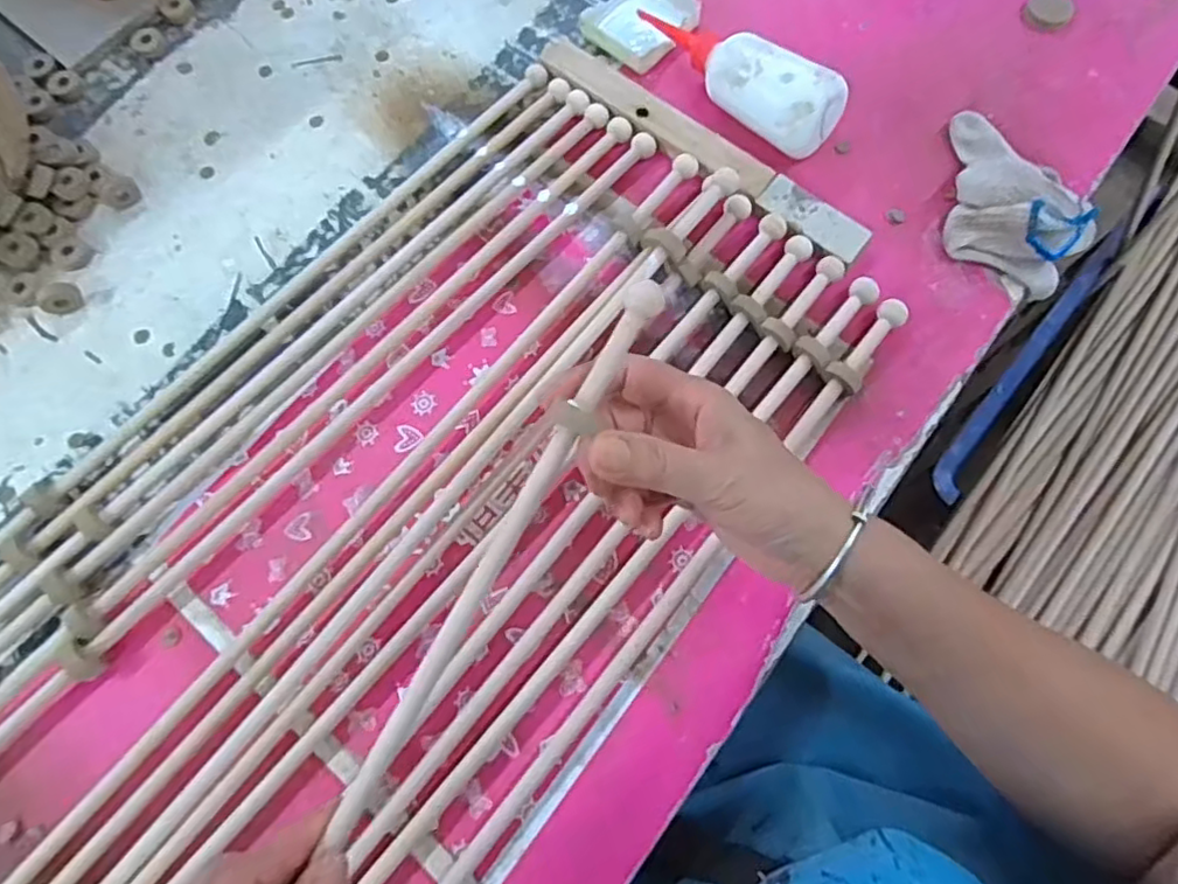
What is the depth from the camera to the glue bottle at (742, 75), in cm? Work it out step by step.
Opposite edges: (638, 10), (824, 141)
Physical span parallel to the image plane ≈ 17.2 cm
Span in the image = √((824 − 638)² + (141 − 10)²) = 228 px
Focal length ≈ 720 px
Distance = focal length × physical span / span in the image = 720 × 17.2 / 228 = 54.3 cm
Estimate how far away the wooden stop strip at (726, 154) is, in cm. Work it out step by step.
Opposite edges: (544, 47), (862, 250)
Physical span parallel to the image plane ≈ 28.4 cm
Span in the image = √((862 − 544)² + (250 − 47)²) = 377 px
Distance = focal length × physical span / span in the image = 720 × 28.4 / 377 = 54.2 cm
